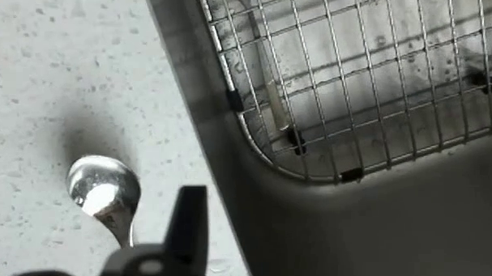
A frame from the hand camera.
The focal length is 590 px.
the silver spoon measured width = 1.5 inches
the silver spoon observed depth = 11.2 inches
